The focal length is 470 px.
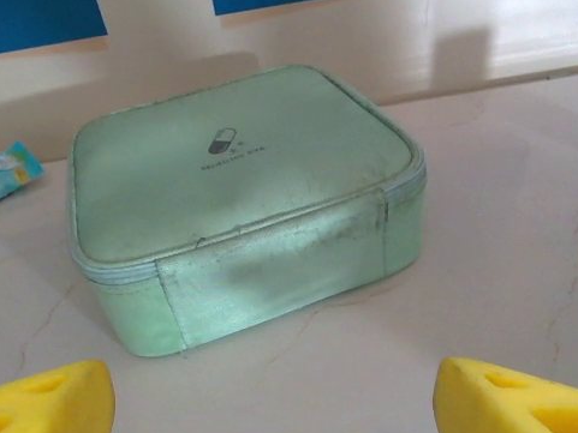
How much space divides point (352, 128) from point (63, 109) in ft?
1.270

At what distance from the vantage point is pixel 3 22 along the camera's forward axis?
1.628 ft

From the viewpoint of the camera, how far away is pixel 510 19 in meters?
0.577

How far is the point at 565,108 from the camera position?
21.08 inches

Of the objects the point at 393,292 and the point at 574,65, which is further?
the point at 574,65

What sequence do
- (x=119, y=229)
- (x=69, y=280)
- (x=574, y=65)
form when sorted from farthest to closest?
1. (x=574, y=65)
2. (x=69, y=280)
3. (x=119, y=229)

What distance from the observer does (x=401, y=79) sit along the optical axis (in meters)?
0.606

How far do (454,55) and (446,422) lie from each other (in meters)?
0.586

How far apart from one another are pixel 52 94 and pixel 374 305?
45.6 cm

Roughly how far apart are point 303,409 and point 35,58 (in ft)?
1.594

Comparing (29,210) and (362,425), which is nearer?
(362,425)

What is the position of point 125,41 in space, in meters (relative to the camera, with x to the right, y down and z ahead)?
(-0.188, -0.201, 0.529)

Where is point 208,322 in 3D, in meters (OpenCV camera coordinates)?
(-0.055, 0.072, 0.320)

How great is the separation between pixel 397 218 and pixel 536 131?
27.0 centimetres

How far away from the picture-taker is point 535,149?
481mm

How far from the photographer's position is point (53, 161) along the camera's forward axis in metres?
0.605

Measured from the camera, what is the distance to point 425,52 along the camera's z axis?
588 millimetres

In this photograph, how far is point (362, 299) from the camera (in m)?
0.356

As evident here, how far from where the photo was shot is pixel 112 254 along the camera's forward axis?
0.285 m

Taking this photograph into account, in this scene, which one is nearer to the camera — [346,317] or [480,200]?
[346,317]

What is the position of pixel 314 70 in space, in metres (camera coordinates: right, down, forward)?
(0.024, -0.144, 0.462)

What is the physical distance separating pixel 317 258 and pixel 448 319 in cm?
10.2

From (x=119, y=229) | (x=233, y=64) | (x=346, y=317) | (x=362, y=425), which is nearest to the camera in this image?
(x=362, y=425)
